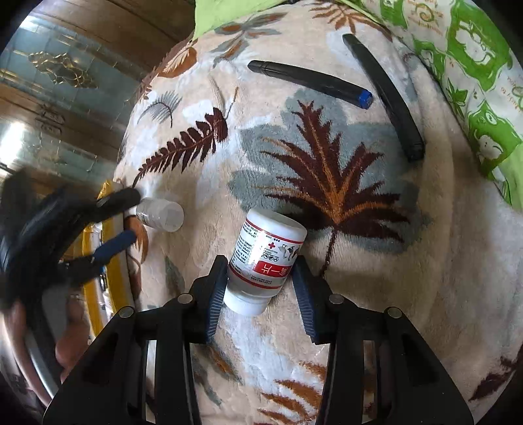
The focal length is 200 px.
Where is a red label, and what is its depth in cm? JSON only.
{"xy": [267, 261], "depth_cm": 9.8}
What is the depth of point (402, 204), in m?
0.090
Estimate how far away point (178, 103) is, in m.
0.255
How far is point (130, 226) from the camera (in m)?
0.259
